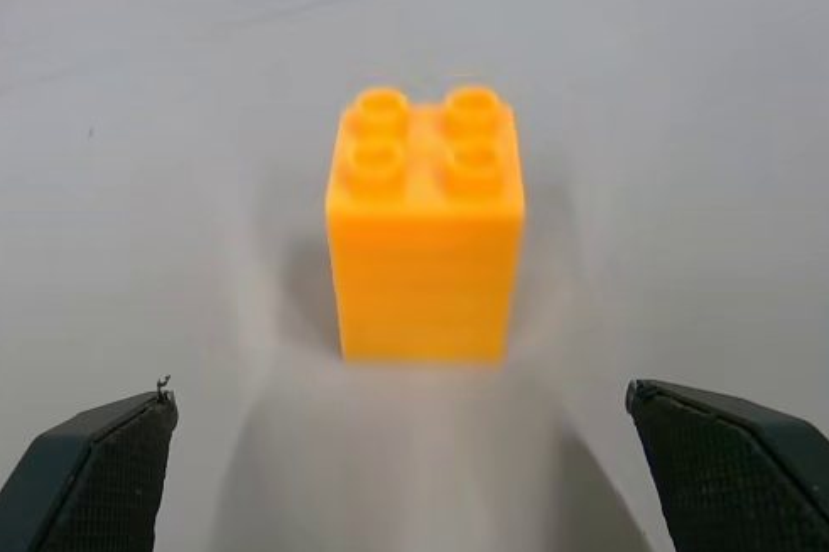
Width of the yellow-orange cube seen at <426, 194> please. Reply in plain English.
The yellow-orange cube seen at <426, 194> is approximately 2.9 cm in width.
